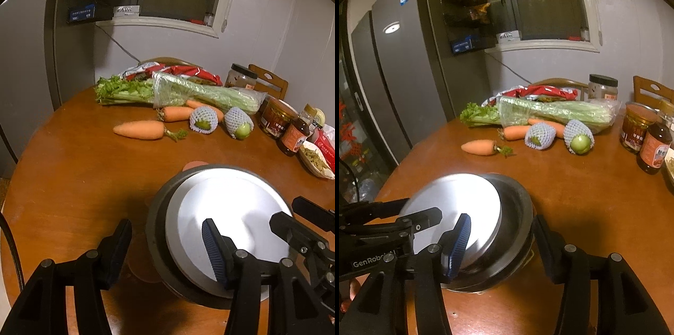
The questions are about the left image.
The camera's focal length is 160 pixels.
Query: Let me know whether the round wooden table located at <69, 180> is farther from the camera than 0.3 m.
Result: no
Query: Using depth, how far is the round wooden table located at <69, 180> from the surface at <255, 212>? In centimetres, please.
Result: 23.3 cm
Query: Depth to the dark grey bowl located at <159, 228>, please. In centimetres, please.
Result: 10.2 cm
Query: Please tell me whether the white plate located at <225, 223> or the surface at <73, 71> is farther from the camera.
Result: the surface at <73, 71>
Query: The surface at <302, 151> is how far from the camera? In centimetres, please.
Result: 32.8 cm
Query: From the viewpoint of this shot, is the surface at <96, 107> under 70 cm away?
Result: yes
